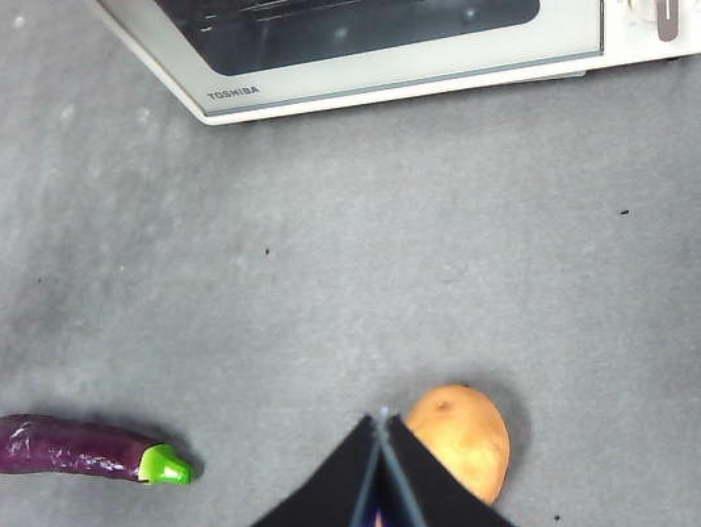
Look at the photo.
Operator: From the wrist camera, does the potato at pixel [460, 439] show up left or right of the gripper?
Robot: right
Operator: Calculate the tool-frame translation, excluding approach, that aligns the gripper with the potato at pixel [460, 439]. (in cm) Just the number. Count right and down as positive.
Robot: [3.8, 9.5]
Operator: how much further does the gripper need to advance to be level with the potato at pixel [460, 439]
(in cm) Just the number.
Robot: 14.0
